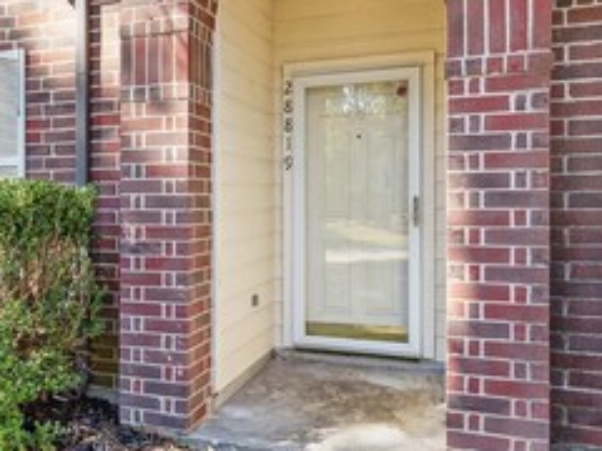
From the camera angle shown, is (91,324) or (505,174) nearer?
(505,174)

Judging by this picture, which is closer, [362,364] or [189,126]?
[189,126]

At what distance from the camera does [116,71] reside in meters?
4.26

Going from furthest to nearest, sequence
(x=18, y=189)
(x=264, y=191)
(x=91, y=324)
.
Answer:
(x=264, y=191)
(x=91, y=324)
(x=18, y=189)

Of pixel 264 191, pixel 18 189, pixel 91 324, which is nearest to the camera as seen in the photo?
pixel 18 189

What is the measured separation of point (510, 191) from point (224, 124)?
184 centimetres

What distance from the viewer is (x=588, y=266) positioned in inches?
158

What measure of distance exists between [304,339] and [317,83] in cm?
210

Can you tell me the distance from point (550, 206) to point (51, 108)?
316cm

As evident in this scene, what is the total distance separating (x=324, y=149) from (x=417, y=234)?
0.97 metres

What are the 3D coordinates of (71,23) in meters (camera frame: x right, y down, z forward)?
(-1.62, -1.42, 4.39)

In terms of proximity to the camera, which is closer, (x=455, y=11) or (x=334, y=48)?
(x=455, y=11)

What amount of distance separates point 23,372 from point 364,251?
9.79 feet

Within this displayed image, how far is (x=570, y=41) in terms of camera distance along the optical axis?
12.7ft

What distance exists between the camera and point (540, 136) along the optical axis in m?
3.51

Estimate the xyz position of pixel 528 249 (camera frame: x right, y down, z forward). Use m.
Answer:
(1.04, 0.07, 3.59)

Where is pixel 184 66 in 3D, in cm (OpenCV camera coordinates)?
(-70, -95, 384)

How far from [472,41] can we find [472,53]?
2.5 inches

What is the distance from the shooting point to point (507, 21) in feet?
11.4

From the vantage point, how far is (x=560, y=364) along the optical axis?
13.6ft

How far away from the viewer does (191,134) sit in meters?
3.96

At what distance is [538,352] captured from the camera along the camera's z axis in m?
3.67

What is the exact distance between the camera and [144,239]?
4020 mm
